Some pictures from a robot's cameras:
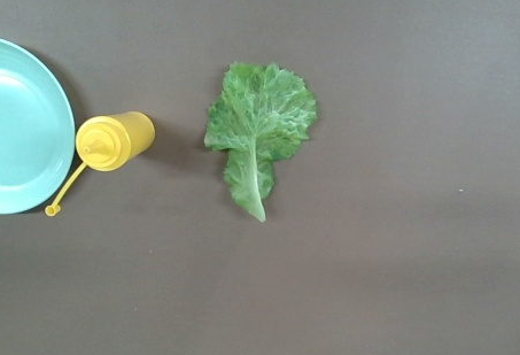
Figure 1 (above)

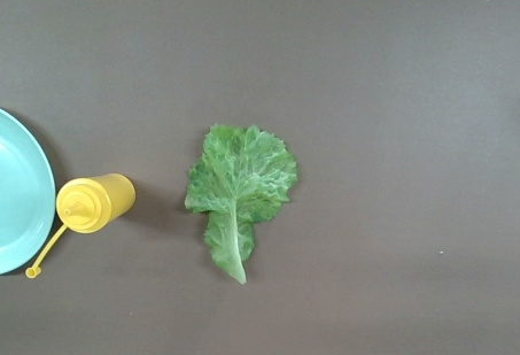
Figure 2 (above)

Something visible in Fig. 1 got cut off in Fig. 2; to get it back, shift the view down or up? down
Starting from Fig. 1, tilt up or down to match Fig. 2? up
